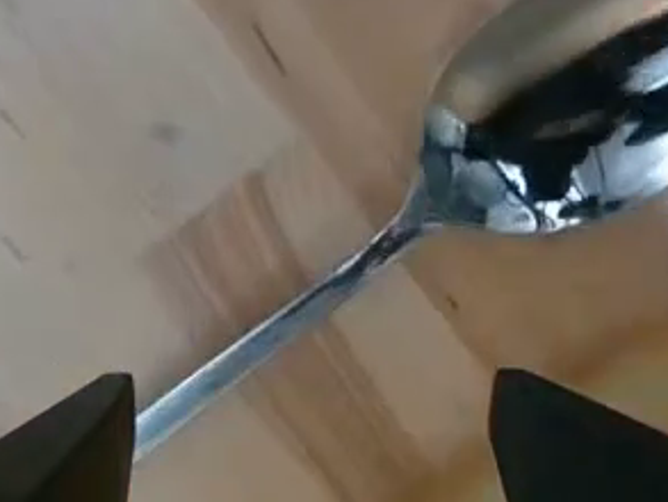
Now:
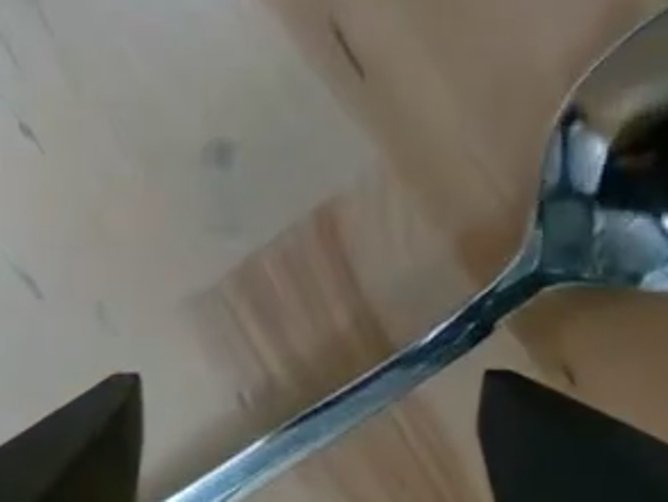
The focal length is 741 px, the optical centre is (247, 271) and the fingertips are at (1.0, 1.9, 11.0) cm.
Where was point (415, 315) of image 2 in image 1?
[328, 256]
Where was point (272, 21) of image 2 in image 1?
[206, 26]
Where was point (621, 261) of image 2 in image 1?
[484, 209]
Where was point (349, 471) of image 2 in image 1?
[281, 385]
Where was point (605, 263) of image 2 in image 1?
[472, 212]
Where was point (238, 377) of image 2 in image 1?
[187, 315]
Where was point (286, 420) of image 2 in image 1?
[228, 347]
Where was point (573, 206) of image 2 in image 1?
[446, 168]
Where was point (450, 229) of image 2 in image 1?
[353, 186]
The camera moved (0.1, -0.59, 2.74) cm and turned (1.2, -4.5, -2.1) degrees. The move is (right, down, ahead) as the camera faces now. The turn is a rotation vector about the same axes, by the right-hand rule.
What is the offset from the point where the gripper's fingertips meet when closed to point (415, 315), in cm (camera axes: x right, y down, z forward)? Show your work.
In image 1: (328, 256)
Lens distortion: small
Without the rotation = (328, 256) rotated by (-1.2, 4.5, 2.1) degrees = (388, 276)
Disparity in y = 276 - 315 = -39 px
Pixels from centre = 276 - 271 = 5 px
Depth = (focal length * move down - pixels from centre * move ahead) / disparity = (741 * (-0.59) - 5 * 2.74) / (-39) = (-437.19 - 13.7) / (-39) = -450.89 / (-39) = 11.6 cm
Right of the camera = (x - centre x) * depth / focal length = (415 - 247) * 11.6 / 741 = 2.6 cm
Down from the camera = (y - centre y) * depth / focal length = (315 - 271) * 11.6 / 741 = 0.7 cm
Offset = (right, down, depth) - fingertips = (2.6, 0.7, 11.6) - (1.0, 1.9, 11.0) = (1.6, -1.2, 0.6) cm
If I closed now, would that point be between the fingertips? maybe
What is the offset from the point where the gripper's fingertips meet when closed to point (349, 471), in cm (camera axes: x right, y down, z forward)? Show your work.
In image 1: (281, 385)
Lens distortion: small
Without the rotation = (281, 385) rotated by (-1.2, 4.5, 2.1) degrees = (335, 404)
Disparity in y = 404 - 471 = -67 px
Pixels from centre = 404 - 271 = 133 px
Depth = (focal length * move down - pixels from centre * move ahead) / disparity = (741 * (-0.59) - 133 * 2.74) / (-67) = (-437.19 - 364.42) / (-67) = -801.61 / (-67) = 12.0 cm
Right of the camera = (x - centre x) * depth / focal length = (349 - 247) * 12.0 / 741 = 1.7 cm
Down from the camera = (y - centre y) * depth / focal length = (471 - 271) * 12.0 / 741 = 3.2 cm
Offset = (right, down, depth) - fingertips = (1.7, 3.2, 12.0) - (1.0, 1.9, 11.0) = (0.7, 1.3, 1.0) cm
If I closed now, would that point be between the fingertips? maybe
